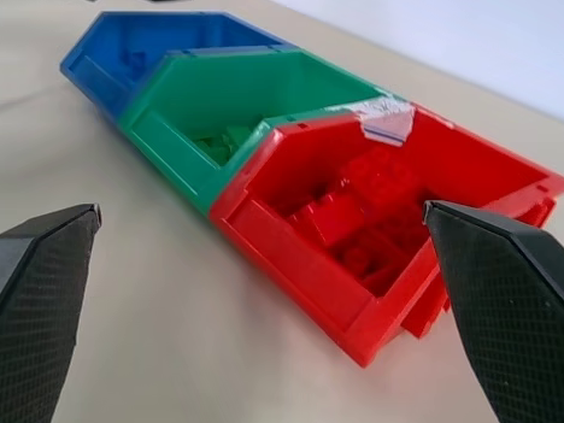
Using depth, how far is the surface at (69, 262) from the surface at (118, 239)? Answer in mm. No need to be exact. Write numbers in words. Two hundred three millimetres
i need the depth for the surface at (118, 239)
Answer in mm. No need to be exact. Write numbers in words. Two hundred seventy-seven millimetres
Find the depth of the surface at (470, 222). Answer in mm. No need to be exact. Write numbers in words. Ninety millimetres
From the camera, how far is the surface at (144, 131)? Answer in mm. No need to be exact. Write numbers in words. Three hundred twenty-one millimetres
